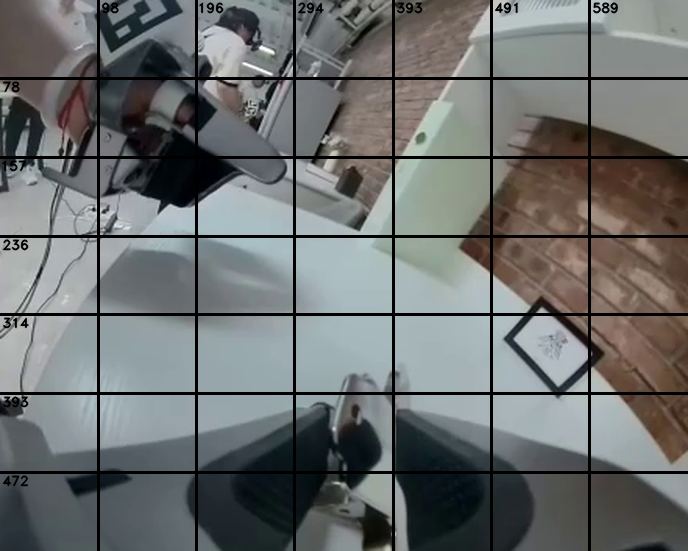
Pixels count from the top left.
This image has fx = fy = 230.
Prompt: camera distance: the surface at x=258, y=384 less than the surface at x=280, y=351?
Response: yes

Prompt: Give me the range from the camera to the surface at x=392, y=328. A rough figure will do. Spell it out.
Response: twenty-six centimetres

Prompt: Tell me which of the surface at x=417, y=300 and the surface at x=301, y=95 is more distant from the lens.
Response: the surface at x=301, y=95

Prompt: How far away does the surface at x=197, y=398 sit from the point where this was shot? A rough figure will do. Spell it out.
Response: eleven centimetres

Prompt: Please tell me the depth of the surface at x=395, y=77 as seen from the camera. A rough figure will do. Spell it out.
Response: one hundred thirty-one centimetres

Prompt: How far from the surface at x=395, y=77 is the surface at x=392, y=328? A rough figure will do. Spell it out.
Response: one hundred seventy-eight centimetres

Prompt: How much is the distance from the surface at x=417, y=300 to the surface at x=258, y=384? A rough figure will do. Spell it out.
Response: twenty-eight centimetres

